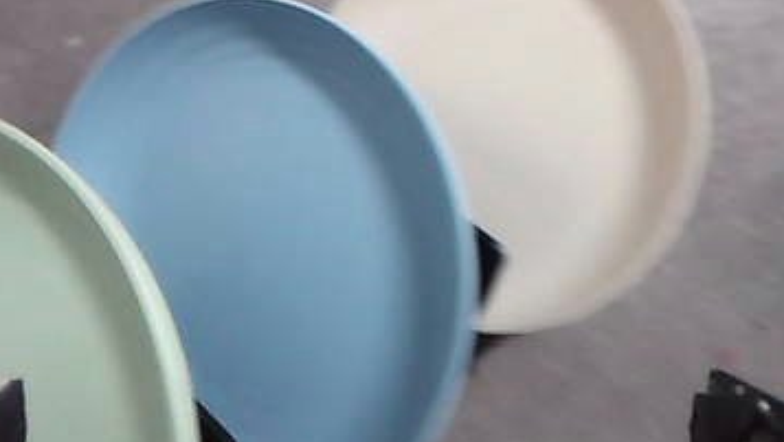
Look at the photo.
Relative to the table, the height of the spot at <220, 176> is one hundred seven millimetres.
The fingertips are two hundred seventy-six millimetres off the table.
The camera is three hundred eighty-six millimetres above the table.
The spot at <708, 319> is zero millimetres above the table.
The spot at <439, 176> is one hundred seventy-one millimetres above the table.
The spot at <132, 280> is one hundred seventy-one millimetres above the table.
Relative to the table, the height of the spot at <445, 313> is one hundred thirty-five millimetres.
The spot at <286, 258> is ninety-nine millimetres above the table.
